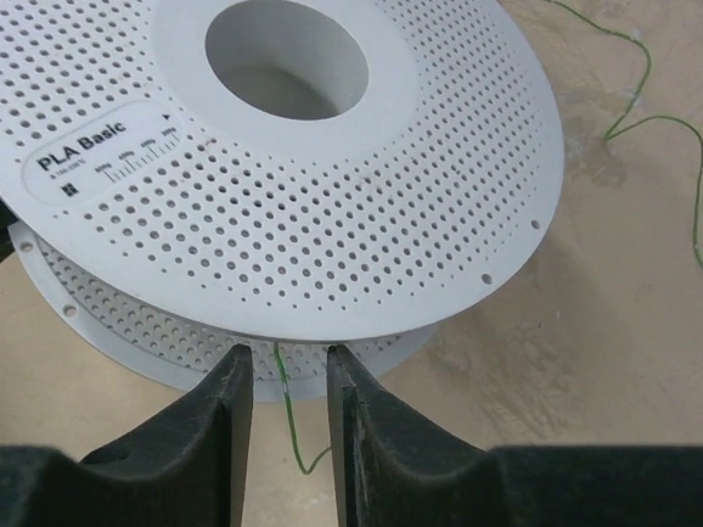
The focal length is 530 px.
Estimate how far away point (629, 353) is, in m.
0.33
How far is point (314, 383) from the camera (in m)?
0.19
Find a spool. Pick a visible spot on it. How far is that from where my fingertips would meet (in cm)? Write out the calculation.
Where the fingertips would meet: at (288, 354), depth ≈ 15.0 cm
Spool: at (275, 163), depth ≈ 14.8 cm
Forward = object depth - fingertip depth = 14.8 - 15.0 = -0.2 cm
Right of the fingertips ≈ -0.4 cm
Down from the fingertips ≈ -5.3 cm
Straight-line distance = √(forward² + right² + down²) = √((-0.2)² + (-0.4)² + (-5.3)²) = 5.3 cm
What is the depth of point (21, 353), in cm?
43.0
